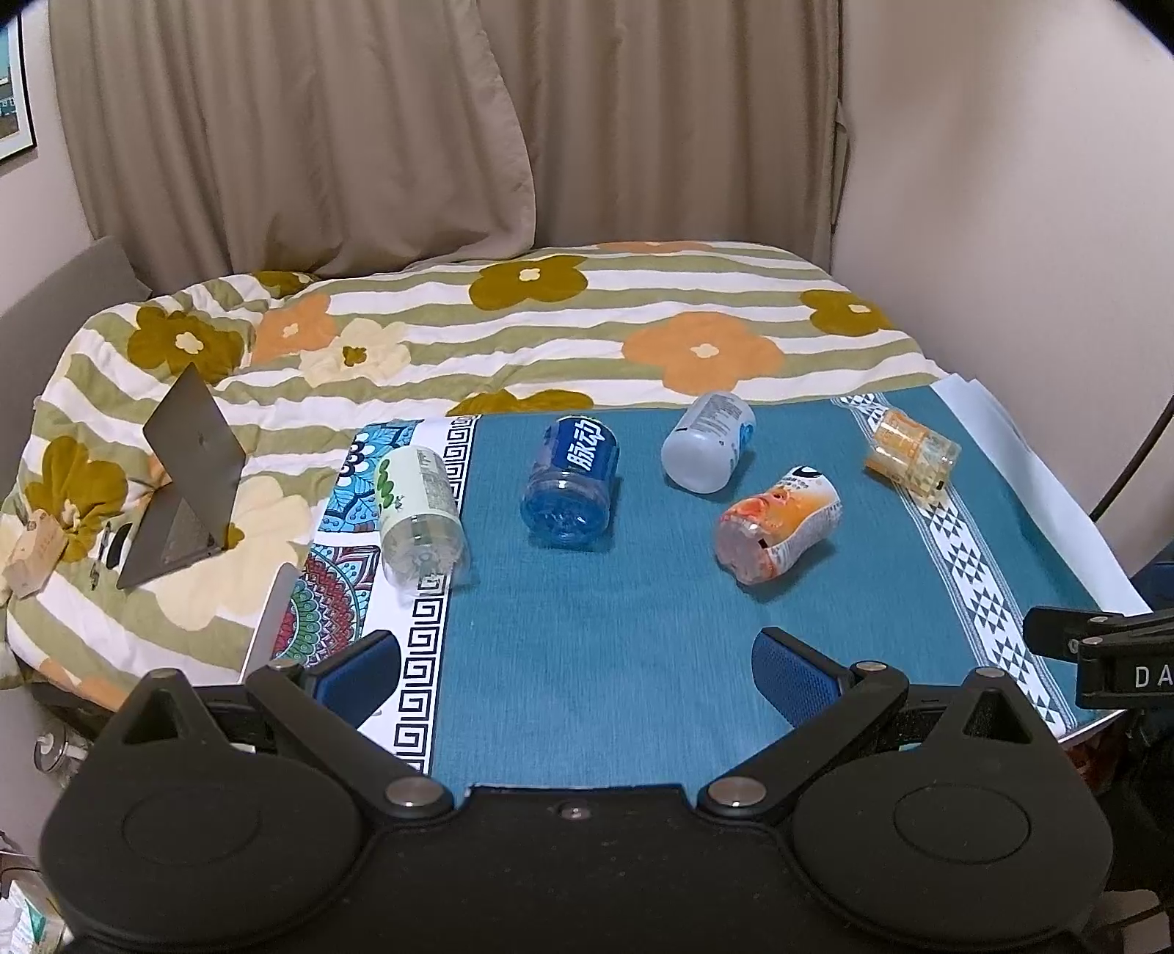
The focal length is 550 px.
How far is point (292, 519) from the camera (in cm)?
71.7
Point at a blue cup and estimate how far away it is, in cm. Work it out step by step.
Position in the image: (571, 470)
Endpoints: (562, 548), (577, 416)
Span in the image = √((577 - 562)² + (548 - 416)²) = 133 px
Actual span ≈ 10.3 cm
Distance = focal length × actual span / span in the image = 550 × 10.3 / 133 = 42.6 cm
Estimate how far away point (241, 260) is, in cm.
127.2
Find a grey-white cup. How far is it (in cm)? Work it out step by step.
Position in the image: (709, 448)
Endpoints: (676, 425), (740, 457)
Span in the image = √((740 - 676)² + (457 - 425)²) = 72 px
Actual span ≈ 5.7 cm
Distance = focal length × actual span / span in the image = 550 × 5.7 / 72 = 43.5 cm
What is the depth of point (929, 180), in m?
0.87
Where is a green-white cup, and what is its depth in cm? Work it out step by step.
Position in the image: (420, 507)
Endpoints: (378, 519), (457, 508)
Span in the image = √((457 - 378)² + (519 - 508)²) = 80 px
Actual span ≈ 5.9 cm
Distance = focal length × actual span / span in the image = 550 × 5.9 / 80 = 40.6 cm
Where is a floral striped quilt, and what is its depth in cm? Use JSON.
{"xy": [514, 331], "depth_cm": 102.2}
